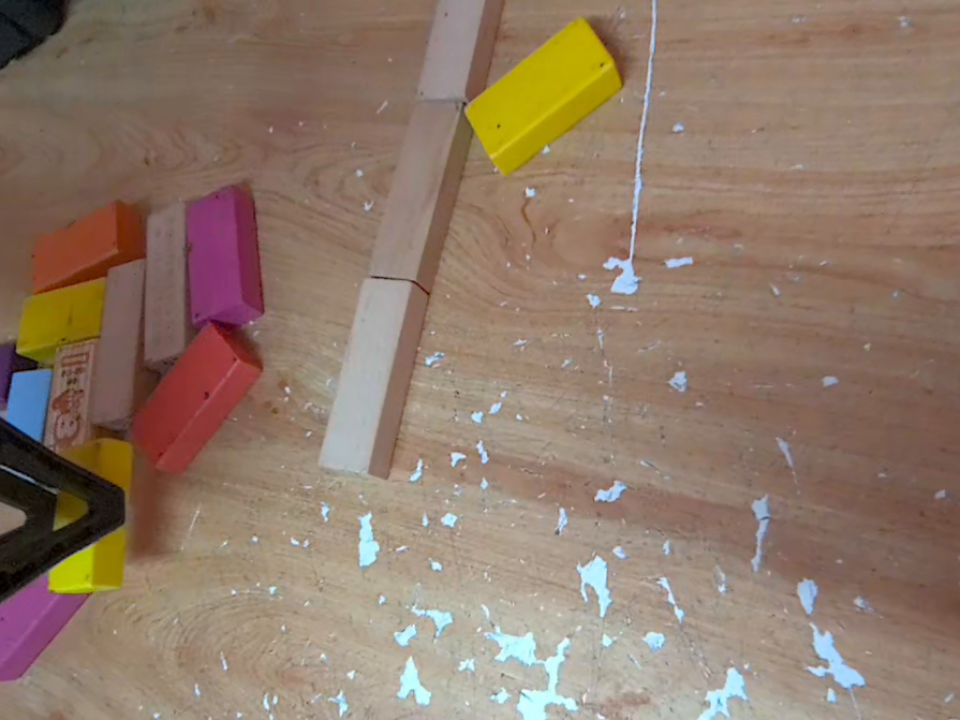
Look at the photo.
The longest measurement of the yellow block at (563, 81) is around 5.9 cm.
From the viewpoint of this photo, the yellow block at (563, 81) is 28.8 cm away.
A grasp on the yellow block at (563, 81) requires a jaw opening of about 3.3 cm.
